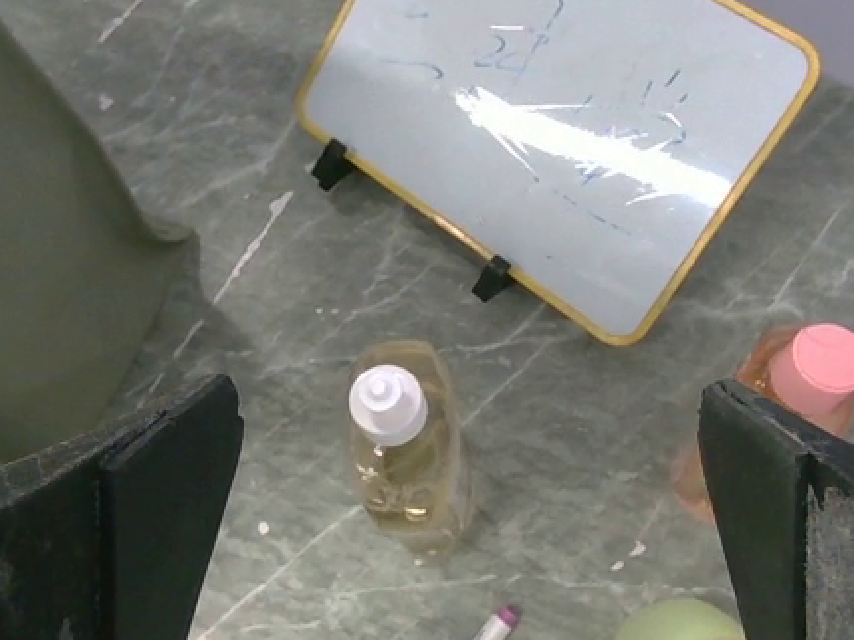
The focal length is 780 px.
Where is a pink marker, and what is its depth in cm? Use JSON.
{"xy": [504, 621], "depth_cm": 44.2}
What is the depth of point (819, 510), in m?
0.100
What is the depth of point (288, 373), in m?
0.515
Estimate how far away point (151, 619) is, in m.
0.108
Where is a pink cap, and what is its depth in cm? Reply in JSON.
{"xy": [825, 363], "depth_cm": 29.7}
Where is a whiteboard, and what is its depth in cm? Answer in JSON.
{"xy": [555, 94], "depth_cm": 49.4}
